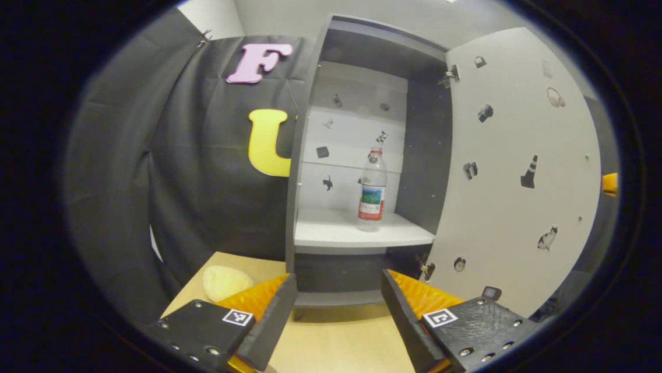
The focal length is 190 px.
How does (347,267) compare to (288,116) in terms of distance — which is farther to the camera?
(288,116)

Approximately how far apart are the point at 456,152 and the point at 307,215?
1.545 feet

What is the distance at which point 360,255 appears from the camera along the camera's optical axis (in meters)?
0.668

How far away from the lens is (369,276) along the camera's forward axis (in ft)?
1.753

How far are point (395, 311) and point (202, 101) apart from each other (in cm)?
106.7

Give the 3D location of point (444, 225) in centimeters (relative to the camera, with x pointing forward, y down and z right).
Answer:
(39.9, 11.2, 28.6)

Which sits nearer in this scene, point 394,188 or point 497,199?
point 497,199

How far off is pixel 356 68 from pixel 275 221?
0.823 metres

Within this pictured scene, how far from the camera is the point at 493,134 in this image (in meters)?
0.253

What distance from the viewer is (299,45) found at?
734 mm

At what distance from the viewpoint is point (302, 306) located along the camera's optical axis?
383 millimetres

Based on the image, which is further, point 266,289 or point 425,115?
point 425,115

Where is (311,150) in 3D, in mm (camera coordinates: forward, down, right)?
(640, -144, -69)

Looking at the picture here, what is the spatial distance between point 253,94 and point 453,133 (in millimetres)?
837

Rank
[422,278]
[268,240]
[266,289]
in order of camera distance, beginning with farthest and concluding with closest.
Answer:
[268,240] > [422,278] > [266,289]

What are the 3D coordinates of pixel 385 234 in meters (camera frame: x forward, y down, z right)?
(0.449, 0.142, 0.139)

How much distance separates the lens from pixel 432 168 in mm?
483

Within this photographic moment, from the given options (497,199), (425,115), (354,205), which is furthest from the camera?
(354,205)

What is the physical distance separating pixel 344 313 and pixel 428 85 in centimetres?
92.2

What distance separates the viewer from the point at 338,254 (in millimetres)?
668

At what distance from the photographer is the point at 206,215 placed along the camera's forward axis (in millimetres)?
729

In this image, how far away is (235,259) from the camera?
0.752m

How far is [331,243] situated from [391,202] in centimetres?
39.9
